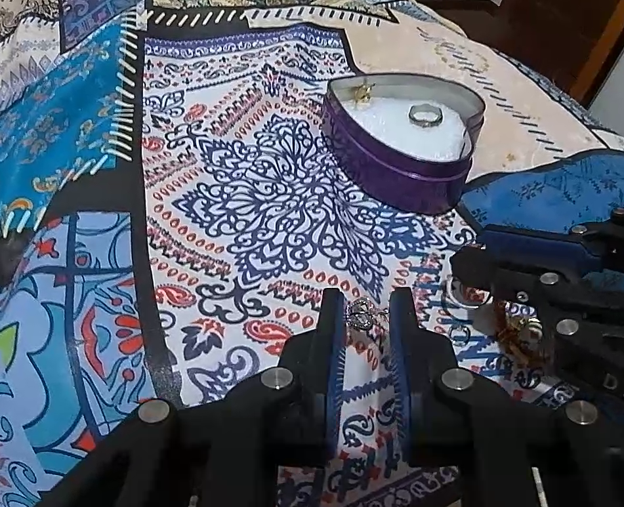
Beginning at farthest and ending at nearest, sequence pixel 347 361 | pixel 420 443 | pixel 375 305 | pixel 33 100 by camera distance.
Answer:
1. pixel 33 100
2. pixel 375 305
3. pixel 347 361
4. pixel 420 443

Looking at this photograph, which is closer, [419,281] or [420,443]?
[420,443]

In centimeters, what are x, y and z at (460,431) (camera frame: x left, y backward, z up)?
(-2.7, -6.8, -3.5)

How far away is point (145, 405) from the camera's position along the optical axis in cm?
7.5

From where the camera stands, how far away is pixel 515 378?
15.2 centimetres

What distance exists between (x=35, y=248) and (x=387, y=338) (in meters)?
0.15

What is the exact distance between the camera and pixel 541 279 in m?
0.12

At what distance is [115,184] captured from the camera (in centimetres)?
17.2

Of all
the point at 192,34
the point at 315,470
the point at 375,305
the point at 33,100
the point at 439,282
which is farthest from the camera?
the point at 192,34

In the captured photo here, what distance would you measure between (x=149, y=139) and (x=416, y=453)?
0.676 feet

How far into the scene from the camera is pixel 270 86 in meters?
0.25

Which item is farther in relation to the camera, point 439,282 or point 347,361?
point 439,282

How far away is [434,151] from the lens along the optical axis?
19.9cm

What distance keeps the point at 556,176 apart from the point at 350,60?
0.612 ft

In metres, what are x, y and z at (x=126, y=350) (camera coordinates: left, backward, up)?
(0.062, -0.122, -0.033)

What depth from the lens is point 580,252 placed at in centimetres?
13.5

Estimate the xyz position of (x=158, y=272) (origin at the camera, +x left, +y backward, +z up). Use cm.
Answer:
(6.1, -15.3, -0.9)

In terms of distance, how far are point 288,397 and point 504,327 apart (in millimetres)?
126

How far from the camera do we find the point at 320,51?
0.29 meters

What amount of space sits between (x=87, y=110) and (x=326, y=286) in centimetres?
19.0

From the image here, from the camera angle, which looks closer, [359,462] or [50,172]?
[359,462]

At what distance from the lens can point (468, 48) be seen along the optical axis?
0.33 meters
